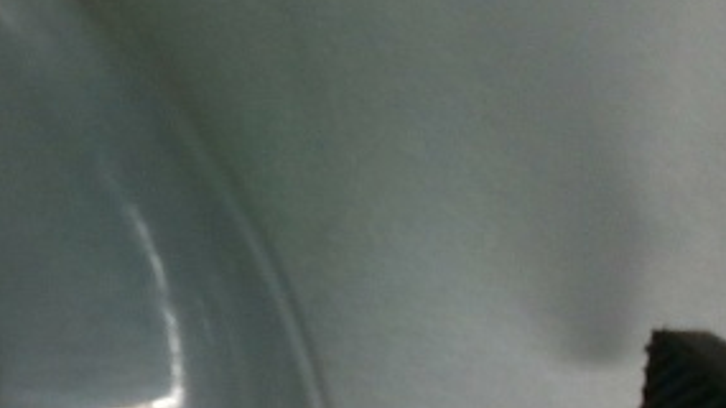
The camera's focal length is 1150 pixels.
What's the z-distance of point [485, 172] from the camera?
0.131 metres
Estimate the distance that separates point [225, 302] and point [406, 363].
0.027 metres
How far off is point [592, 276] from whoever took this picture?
0.142 metres
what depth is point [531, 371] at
0.149 metres
